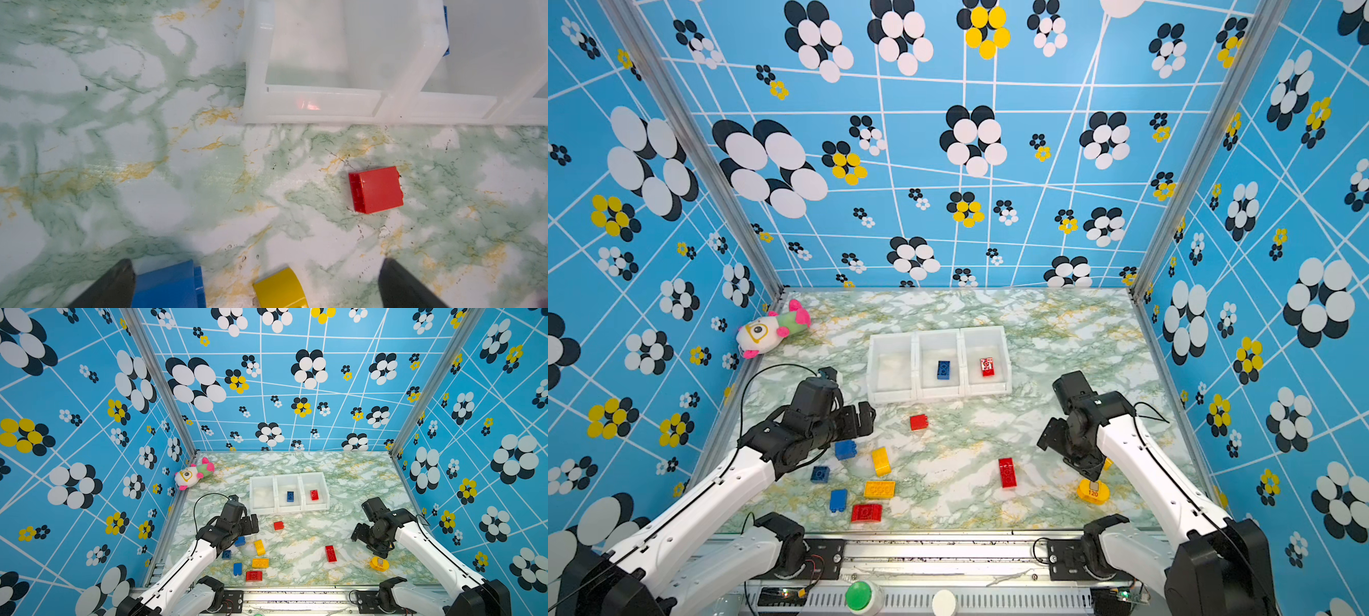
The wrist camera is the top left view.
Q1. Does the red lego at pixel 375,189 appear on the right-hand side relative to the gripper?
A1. Yes

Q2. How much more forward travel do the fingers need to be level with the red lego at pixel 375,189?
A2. 105 millimetres

